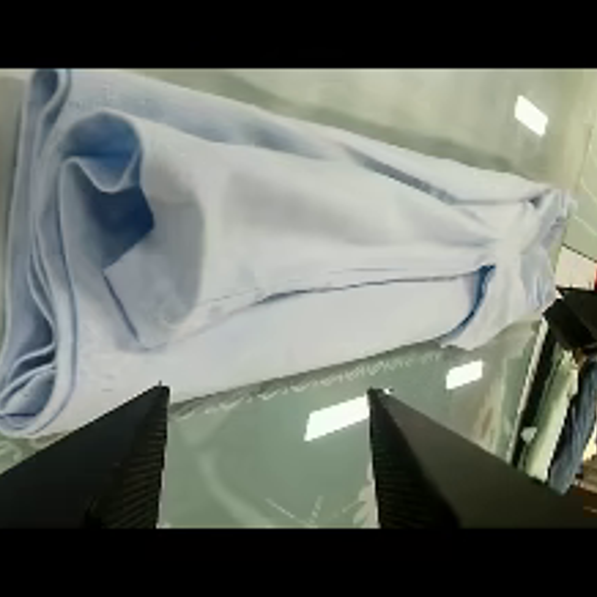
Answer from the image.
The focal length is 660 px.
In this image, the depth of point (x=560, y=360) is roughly 105.8 centimetres.
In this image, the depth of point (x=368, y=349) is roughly 42.1 centimetres.
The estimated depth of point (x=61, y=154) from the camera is 21.1 centimetres.
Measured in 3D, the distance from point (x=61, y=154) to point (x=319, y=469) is 29.7 centimetres.
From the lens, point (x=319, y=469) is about 44.3 centimetres away.
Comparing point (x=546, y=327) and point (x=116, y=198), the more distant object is point (x=546, y=327).
